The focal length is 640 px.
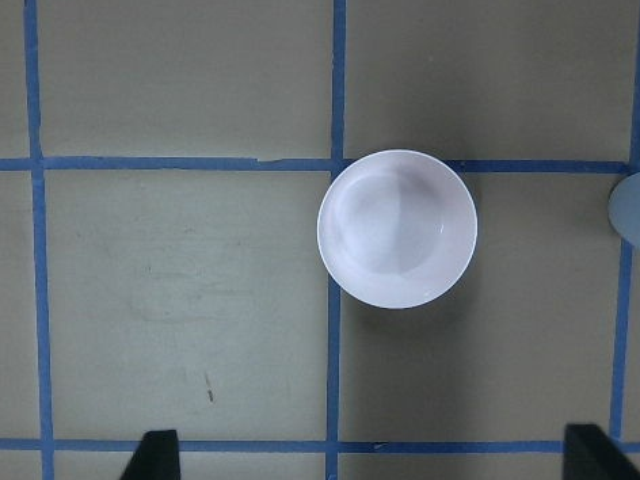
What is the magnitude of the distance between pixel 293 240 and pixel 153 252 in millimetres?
115

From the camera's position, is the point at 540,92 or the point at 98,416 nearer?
the point at 540,92

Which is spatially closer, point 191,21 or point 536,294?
point 191,21

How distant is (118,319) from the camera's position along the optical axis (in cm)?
53.4

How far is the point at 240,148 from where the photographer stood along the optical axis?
0.506 metres

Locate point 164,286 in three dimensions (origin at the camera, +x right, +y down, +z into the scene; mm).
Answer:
(-128, 39, 529)

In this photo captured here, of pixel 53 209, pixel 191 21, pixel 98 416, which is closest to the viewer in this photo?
pixel 191 21

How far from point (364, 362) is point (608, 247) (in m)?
0.224

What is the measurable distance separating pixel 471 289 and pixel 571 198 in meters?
0.110

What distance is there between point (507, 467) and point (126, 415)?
0.332 meters

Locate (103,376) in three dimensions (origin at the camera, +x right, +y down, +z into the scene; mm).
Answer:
(-183, 115, 545)

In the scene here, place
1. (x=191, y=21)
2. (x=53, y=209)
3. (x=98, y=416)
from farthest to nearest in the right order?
(x=98, y=416) → (x=53, y=209) → (x=191, y=21)

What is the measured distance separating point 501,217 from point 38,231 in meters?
0.378

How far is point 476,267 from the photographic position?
0.526 meters

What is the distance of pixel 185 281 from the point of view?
52.8 cm

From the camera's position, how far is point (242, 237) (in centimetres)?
52.0

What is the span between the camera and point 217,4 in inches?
19.01

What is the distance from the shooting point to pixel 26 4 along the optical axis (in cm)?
48.3

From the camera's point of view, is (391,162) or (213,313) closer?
(391,162)

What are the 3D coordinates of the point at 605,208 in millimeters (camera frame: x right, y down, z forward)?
(233, -26, 515)

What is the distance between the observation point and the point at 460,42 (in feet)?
1.598

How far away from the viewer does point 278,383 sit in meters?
0.544

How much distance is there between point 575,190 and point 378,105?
0.573ft
